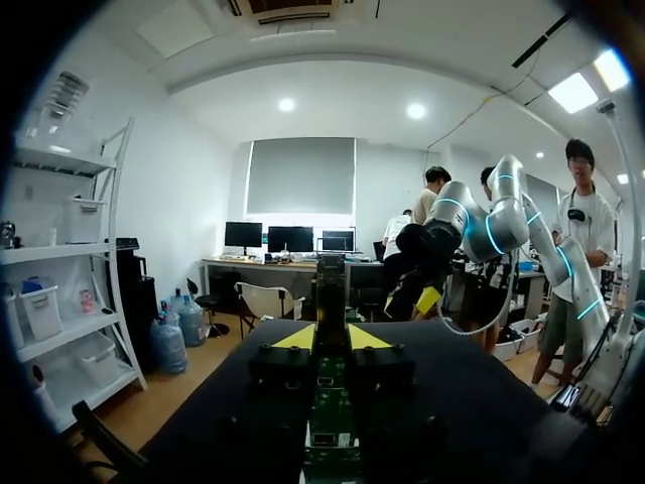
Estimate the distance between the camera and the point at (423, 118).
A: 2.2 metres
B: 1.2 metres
A
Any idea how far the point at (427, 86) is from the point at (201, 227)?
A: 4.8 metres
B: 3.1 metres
B
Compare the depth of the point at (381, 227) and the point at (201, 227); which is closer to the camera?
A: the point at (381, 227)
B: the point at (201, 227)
B
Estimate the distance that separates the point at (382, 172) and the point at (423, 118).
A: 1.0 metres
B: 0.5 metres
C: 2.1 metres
A
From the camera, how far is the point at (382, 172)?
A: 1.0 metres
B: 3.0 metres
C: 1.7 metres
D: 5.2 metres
B
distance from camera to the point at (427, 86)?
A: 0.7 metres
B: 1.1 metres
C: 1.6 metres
C
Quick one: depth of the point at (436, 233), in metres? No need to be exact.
0.4 metres
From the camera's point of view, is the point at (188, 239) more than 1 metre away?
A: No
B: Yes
B
